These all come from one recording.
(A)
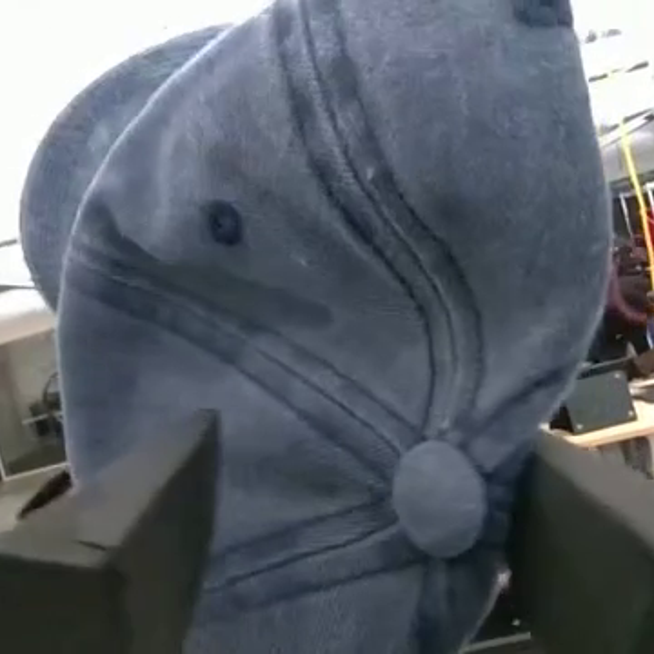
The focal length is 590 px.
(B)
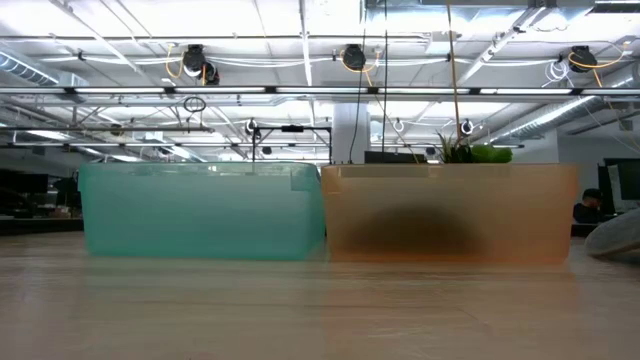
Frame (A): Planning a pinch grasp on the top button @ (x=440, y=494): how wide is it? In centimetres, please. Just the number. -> 1.7
